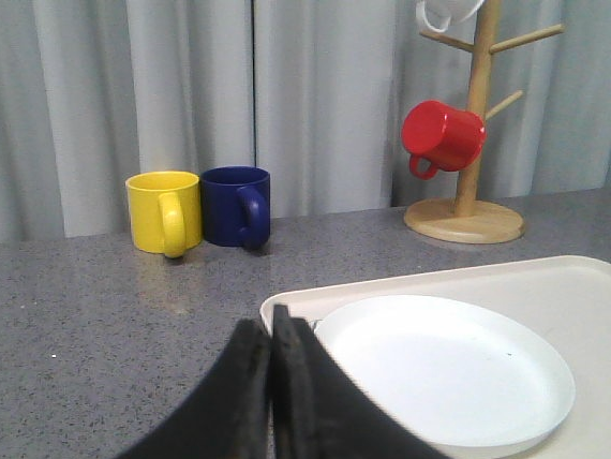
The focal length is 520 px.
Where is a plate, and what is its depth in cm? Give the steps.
Pixel: (462, 374)
Endpoints: (348, 304), (551, 431)
Size in the image = √((551 - 348)² + (431 - 304)²) = 239 px
True size ≈ 18.1 cm
Distance = focal length × true size / size in the image = 520 × 18.1 / 239 = 39.4 cm
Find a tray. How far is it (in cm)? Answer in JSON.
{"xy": [557, 295], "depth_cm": 51.6}
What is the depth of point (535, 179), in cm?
83.9
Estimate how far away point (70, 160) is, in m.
0.655
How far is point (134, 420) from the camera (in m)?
0.365
